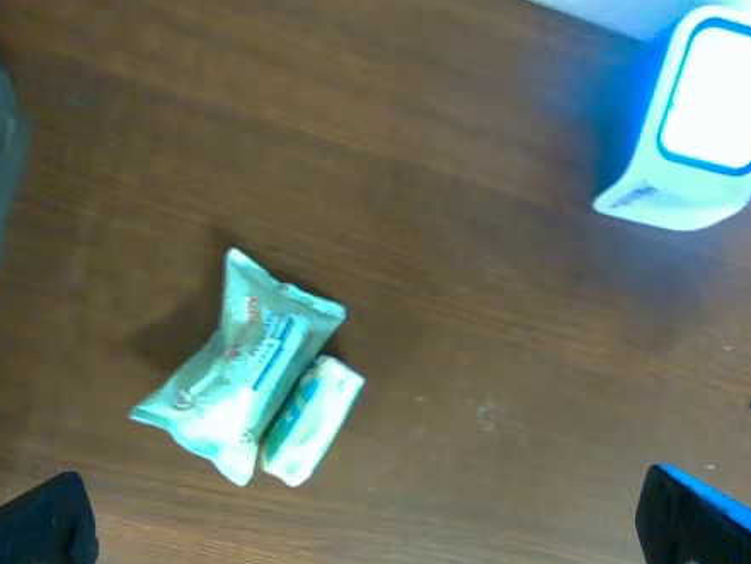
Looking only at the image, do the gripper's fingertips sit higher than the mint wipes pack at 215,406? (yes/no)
No
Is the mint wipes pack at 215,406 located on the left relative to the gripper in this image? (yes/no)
Yes
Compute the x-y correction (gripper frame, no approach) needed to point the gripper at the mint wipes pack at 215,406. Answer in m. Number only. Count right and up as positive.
[-0.089, -0.121]
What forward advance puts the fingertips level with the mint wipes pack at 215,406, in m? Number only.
0.190
